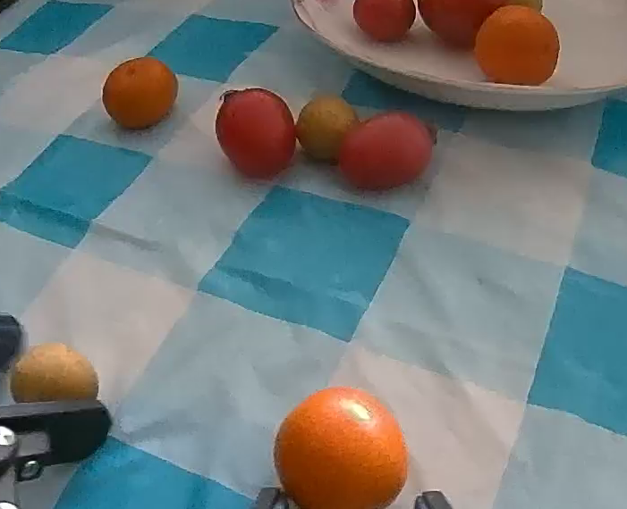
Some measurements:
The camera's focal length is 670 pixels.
[request] Pixel 620,210: how much farther than pixel 486,340? Measure in inches. Reply in plain English.
[reply] About 1.3 inches further away.
[request] Pixel 117,138: how much farther than pixel 78,504? Measure in inches. Reply in plain English.
[reply] About 4.5 inches further away.
[request] Determine the distance from pixel 266,378 to pixel 117,138. Measure in inches. Reply in plain English.
[reply] Just about 5.7 inches.
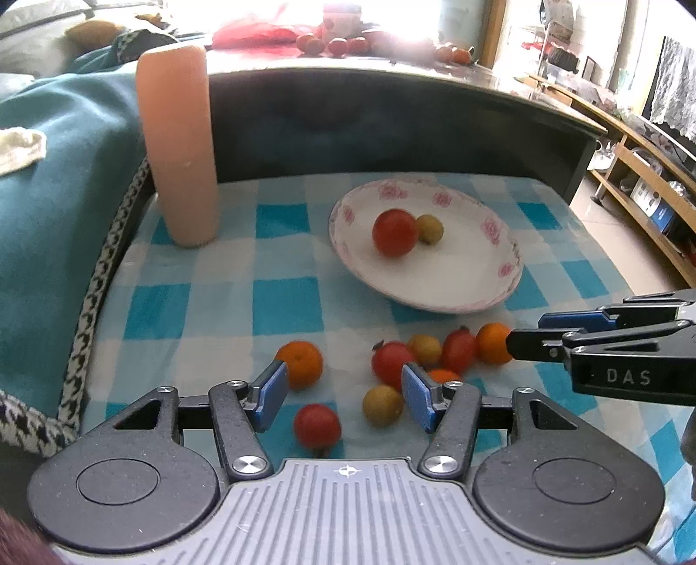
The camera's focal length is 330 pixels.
[request] Pixel 453,98: how much farther than pixel 347,307? Measure in inches. Reply in plain English.
[reply] About 2.1 inches further away.
[request] Pixel 539,86: how much farther than pixel 396,465? Measure in inches. Reply in plain English.
[reply] About 48.4 inches further away.
[request] Determine the distance from pixel 453,98 to pixel 396,465. Measure in inches. Reply in plain English.
[reply] Just about 15.2 inches.
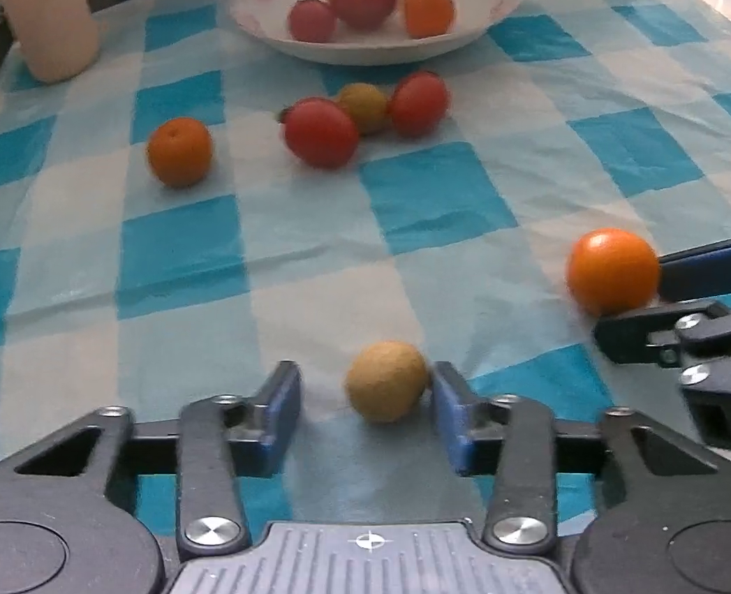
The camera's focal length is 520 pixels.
[request] Pixel 542,101: how much farther than pixel 213,346? Measure in inches. Reply in plain English.
[reply] About 2.7 inches further away.
[request] Pixel 193,385: how much farther than pixel 446,509? Measure in inches. Reply in plain English.
[reply] About 1.1 inches further away.
[request] Determine the distance from pixel 651,65 to pixel 213,346. Measure in inches. Reply in plain English.
[reply] Just about 11.8 inches.
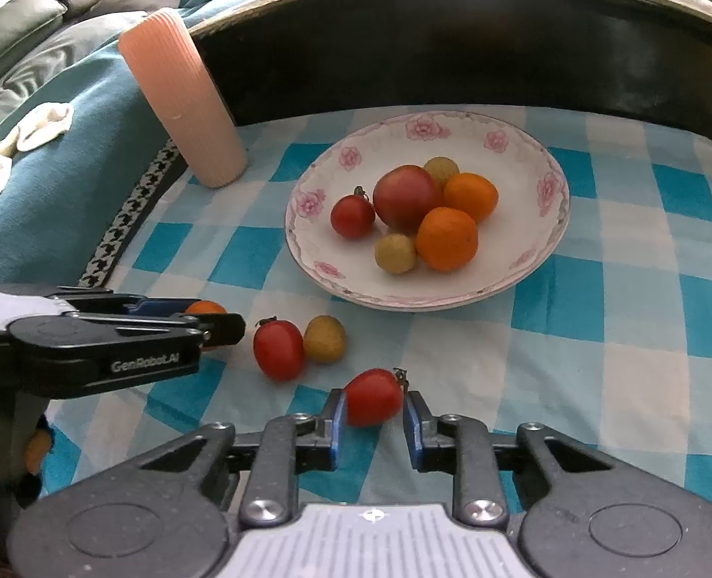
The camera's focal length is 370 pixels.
[request] Pixel 326,188: how much farther than pixel 606,574? Measure in inches. Reply in plain English.
[reply] About 9.5 inches further away.
[request] Determine the distance from pixel 283,495 to pixel 480,447. Measure in inches. Reply in plain English.
[reply] Just about 1.8 inches.
